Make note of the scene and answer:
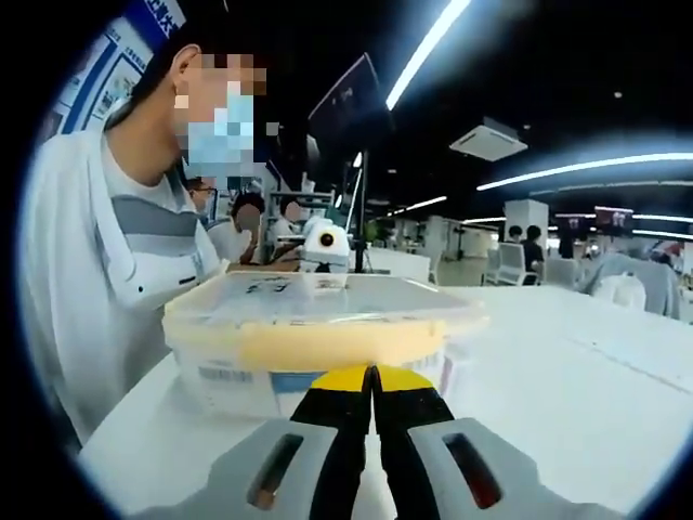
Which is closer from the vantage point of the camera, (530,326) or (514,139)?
(530,326)

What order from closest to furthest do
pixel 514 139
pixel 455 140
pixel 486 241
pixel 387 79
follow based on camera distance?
pixel 387 79 < pixel 514 139 < pixel 455 140 < pixel 486 241

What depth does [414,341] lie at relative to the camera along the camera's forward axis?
0.409 ft

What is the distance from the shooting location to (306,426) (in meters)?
0.06

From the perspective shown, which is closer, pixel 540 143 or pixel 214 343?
pixel 214 343

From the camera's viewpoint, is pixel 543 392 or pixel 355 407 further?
pixel 543 392

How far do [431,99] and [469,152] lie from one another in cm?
129.4

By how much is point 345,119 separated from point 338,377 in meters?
1.00

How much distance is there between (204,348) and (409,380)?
0.11 meters

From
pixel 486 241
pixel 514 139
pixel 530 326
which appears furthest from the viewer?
pixel 486 241

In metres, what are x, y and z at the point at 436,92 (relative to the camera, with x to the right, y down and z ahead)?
(0.828, -2.092, 2.134)

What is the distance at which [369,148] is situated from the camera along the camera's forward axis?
0.84 m

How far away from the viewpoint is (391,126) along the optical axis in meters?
0.69

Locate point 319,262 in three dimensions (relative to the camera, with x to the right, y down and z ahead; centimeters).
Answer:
(-8.4, -0.3, 39.1)

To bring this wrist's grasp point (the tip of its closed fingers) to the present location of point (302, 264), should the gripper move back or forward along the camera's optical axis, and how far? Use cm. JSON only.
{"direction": "forward", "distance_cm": 26.4}

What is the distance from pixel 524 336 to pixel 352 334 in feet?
1.12

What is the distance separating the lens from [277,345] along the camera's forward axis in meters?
0.11

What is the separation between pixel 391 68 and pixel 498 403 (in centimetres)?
275.6

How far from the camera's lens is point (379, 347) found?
4.71 inches

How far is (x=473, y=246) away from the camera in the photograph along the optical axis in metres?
4.75

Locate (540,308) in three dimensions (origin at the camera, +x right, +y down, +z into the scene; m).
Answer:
(0.455, 0.116, 0.477)

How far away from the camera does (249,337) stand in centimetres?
10.4

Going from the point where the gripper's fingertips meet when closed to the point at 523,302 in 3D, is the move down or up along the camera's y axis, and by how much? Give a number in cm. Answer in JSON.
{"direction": "down", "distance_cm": 5.3}

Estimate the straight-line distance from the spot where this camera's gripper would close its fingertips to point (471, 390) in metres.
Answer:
0.13

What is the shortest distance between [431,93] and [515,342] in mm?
2966

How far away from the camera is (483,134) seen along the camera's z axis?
2.60 metres

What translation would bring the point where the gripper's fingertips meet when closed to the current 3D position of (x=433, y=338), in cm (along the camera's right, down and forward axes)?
(2.7, -1.1, 0.0)
